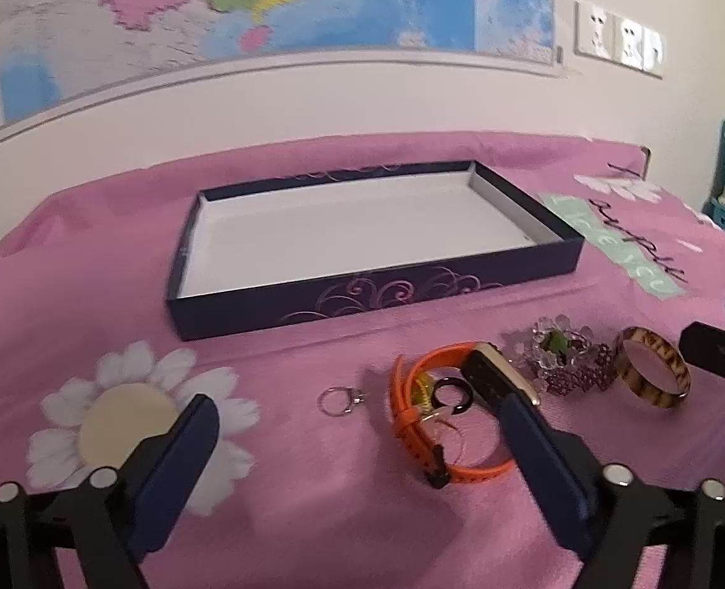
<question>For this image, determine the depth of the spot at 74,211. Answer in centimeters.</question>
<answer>38.0 cm</answer>
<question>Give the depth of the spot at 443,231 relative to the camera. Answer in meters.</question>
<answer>0.330 m</answer>
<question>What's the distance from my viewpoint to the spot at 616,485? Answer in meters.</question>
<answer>0.062 m</answer>
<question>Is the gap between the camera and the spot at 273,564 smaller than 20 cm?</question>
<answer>yes</answer>
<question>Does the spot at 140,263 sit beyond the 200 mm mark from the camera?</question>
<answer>yes</answer>
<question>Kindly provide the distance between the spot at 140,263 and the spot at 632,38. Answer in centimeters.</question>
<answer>77.5 cm</answer>
